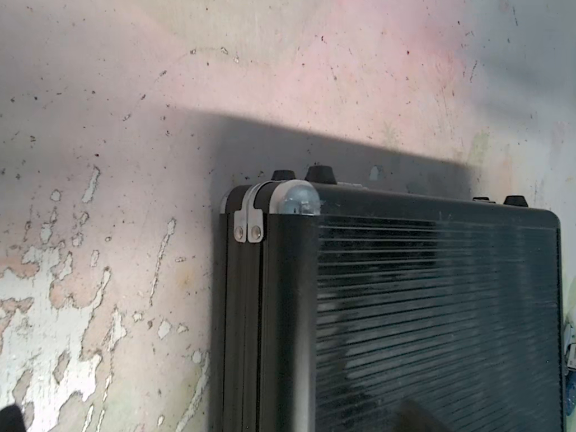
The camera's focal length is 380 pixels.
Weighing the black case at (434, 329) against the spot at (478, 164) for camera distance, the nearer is the black case at (434, 329).
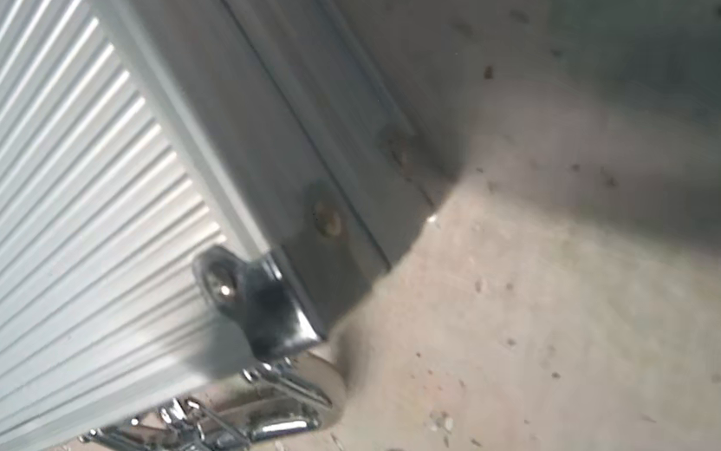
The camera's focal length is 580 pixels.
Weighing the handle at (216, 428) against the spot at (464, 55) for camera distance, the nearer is the spot at (464, 55).
